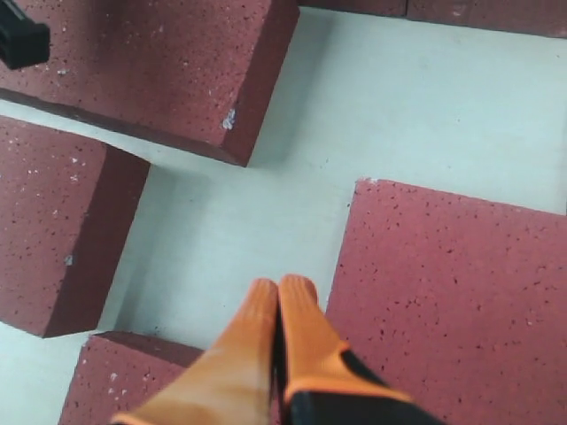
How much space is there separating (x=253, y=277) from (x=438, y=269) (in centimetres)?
11.8

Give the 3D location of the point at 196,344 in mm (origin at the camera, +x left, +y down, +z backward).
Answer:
(56, 96, -281)

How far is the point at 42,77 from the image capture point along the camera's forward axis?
29.0cm

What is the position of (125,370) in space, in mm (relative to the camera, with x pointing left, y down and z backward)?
(84, 94, -234)

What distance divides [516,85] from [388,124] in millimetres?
79

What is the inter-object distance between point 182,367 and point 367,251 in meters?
0.11

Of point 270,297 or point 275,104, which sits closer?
point 270,297

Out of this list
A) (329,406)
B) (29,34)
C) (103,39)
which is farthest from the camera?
(103,39)

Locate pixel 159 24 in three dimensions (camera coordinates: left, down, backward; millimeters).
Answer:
(77, -106, -274)

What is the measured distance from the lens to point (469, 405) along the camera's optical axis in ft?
0.65

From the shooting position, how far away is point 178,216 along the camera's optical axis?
302 millimetres

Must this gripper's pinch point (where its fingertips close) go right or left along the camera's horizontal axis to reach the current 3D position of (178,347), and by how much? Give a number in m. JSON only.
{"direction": "left", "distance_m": 0.064}

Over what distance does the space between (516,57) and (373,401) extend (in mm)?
271

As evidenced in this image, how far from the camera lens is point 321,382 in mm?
70

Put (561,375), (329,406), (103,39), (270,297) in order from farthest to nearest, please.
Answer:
(103,39)
(561,375)
(270,297)
(329,406)

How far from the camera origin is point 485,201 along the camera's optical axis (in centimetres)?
21.3

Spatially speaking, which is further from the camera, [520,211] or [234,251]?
[234,251]

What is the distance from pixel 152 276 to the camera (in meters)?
0.30

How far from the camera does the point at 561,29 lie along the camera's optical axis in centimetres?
26.1

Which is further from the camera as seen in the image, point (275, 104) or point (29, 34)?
point (275, 104)

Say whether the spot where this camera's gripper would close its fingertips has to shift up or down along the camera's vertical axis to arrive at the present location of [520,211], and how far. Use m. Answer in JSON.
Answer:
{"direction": "up", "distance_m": 0.024}

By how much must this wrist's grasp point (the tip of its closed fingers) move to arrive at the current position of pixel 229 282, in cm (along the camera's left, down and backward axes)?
(3.4, 2.6, -16.4)

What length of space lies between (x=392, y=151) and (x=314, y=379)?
22.4cm

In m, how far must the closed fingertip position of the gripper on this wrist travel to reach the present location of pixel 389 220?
0.12

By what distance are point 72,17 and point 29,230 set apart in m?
0.14

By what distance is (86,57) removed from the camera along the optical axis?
0.28m

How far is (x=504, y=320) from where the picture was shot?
201 mm
